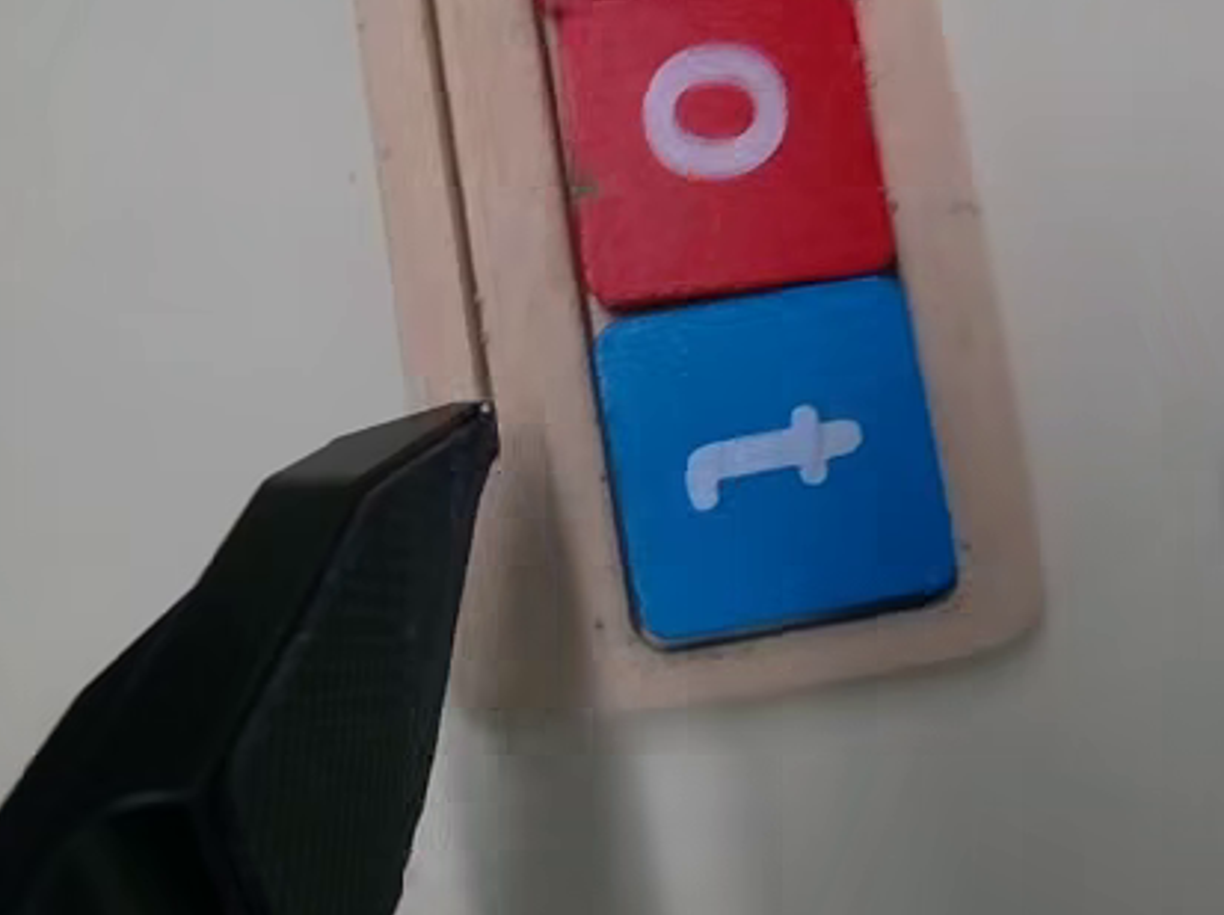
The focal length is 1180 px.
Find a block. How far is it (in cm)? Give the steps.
Location: (777, 493)
Edges: (747, 300), (801, 624)
Apparent span = √((801 − 747)² + (624 − 300)²) = 328 px
Real span ≈ 3.3 cm
Depth = focal length × real span / apparent span = 1180 × 3.3 / 328 = 11.9 cm
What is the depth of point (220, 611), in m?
0.065
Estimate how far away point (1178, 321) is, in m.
0.129
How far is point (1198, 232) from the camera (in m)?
0.131
